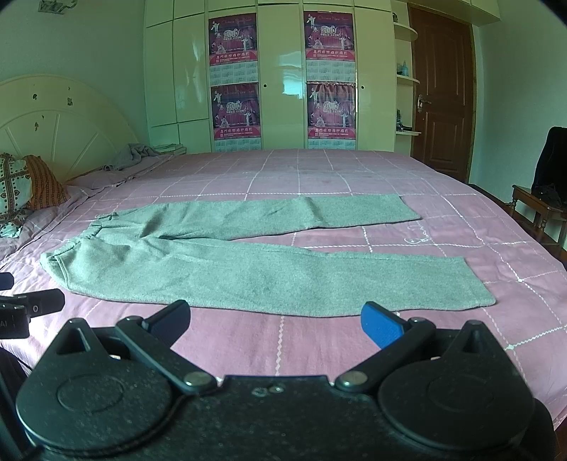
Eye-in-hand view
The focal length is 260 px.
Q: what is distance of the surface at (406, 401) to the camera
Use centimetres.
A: The depth is 4.6 cm.
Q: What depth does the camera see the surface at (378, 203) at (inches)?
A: That's 25.9 in.
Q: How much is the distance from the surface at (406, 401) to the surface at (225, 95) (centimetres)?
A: About 207.7 cm.
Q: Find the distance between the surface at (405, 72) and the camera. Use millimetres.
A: Approximately 1842 mm.
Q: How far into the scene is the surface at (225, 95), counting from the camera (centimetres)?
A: Its depth is about 172.1 cm.
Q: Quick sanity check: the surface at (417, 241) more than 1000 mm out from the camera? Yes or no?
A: No.
